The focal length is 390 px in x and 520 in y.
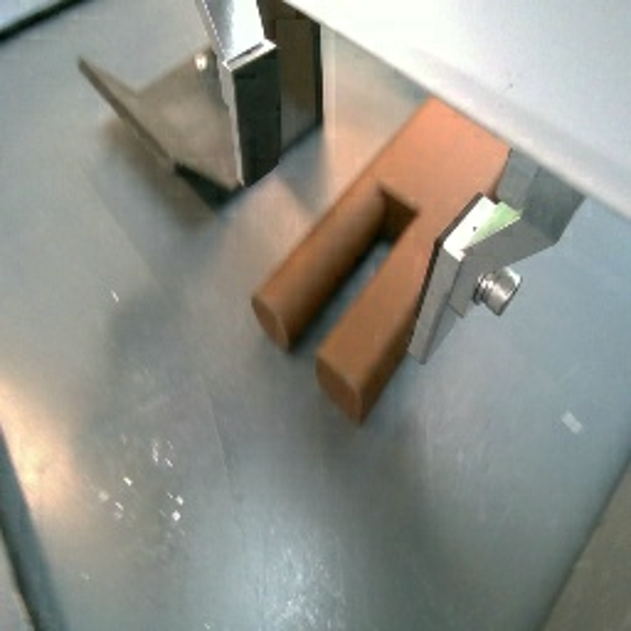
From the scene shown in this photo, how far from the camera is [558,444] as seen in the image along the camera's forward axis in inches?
5.98

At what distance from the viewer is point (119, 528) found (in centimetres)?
15.0

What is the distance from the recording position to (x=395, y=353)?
158 millimetres

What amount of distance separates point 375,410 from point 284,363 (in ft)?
0.145

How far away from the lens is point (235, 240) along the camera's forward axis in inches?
8.50

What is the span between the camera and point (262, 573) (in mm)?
140

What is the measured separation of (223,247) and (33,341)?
0.336 feet

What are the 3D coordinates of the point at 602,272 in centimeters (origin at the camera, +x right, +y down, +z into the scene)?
(14.4, -1.7, 18.7)

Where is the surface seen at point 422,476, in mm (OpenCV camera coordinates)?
(45, 47, 151)

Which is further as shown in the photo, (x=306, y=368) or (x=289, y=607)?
(x=306, y=368)

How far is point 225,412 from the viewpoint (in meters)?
0.169

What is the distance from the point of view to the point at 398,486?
0.491 feet

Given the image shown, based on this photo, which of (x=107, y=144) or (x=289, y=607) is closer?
(x=289, y=607)

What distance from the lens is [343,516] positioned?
0.146 m

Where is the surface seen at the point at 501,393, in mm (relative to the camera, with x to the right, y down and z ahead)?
(82, 24, 163)

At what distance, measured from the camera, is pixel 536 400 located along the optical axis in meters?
0.161

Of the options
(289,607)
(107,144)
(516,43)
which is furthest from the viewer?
(107,144)

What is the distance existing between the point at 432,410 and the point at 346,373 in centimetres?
4.4

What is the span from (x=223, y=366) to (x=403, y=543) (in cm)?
9.6

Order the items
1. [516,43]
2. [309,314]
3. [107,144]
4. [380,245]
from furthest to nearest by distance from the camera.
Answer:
[107,144]
[380,245]
[309,314]
[516,43]

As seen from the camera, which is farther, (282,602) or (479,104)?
(282,602)

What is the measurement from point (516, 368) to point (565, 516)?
0.047 meters

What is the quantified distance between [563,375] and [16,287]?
0.279 meters
